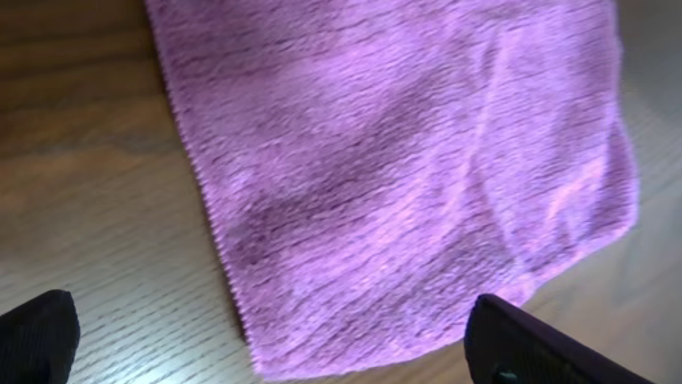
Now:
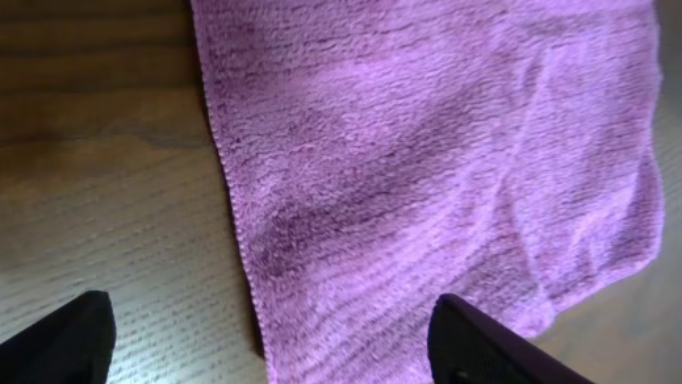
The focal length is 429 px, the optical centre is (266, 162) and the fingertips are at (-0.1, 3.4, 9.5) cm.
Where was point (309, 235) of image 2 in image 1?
[282, 224]
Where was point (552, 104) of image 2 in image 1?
[515, 84]
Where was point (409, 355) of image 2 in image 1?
[390, 332]
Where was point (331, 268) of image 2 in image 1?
[305, 254]
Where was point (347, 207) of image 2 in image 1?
[317, 195]
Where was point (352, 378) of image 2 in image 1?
[335, 356]
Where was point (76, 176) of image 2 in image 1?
[58, 186]
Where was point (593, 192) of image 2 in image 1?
[563, 165]
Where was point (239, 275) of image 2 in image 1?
[219, 267]
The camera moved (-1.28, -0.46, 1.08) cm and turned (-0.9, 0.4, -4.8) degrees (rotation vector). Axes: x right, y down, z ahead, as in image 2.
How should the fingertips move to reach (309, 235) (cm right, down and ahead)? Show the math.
In image 1: (282, 224)
Lens distortion: small
With the camera's turn undone = (282, 224) rotated by (0.9, -0.4, 4.8) degrees = (274, 218)
Parallax in x = 274 - 309 = -35 px
Pixels from centre = 274 - 266 = 8 px
Depth = (focal length · move right - pixels from centre · move ahead) / parallax = (429 · (-1.28) - 8 · 1.08) / (-35) = (-549.12 - 8.64) / (-35) = -557.76 / (-35) = 15.9 cm
Right of the camera = (x - centre x) · depth / focal length = (309 - 266) · 15.9 / 429 = 1.6 cm
Down from the camera = (y - centre y) · depth / focal length = (235 - 162) · 15.9 / 429 = 2.7 cm
From the fingertips = (right, down, depth) - fingertips = (1.6, 2.7, 15.9) - (-0.1, 3.4, 9.5) = (1.7, -0.7, 6.4) cm
Between the fingers? no
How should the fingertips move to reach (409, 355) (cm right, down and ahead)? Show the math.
In image 1: (390, 332)
Lens distortion: small
With the camera's turn undone = (390, 332) rotated by (0.9, -0.4, 4.8) degrees = (372, 333)
Parallax in x = 372 - 409 = -37 px
Pixels from centre = 372 - 266 = 106 px
Depth = (focal length · move right - pixels from centre · move ahead) / parallax = (429 · (-1.28) - 106 · 1.08) / (-37) = (-549.12 - 114.48) / (-37) = -663.6 / (-37) = 17.9 cm
Right of the camera = (x - centre x) · depth / focal length = (409 - 266) · 17.9 / 429 = 6.0 cm
Down from the camera = (y - centre y) · depth / focal length = (355 - 162) · 17.9 / 429 = 8.1 cm
From the fingertips = (right, down, depth) - fingertips = (6.0, 8.1, 17.9) - (-0.1, 3.4, 9.5) = (6.1, 4.7, 8.4) cm
Between the fingers? no
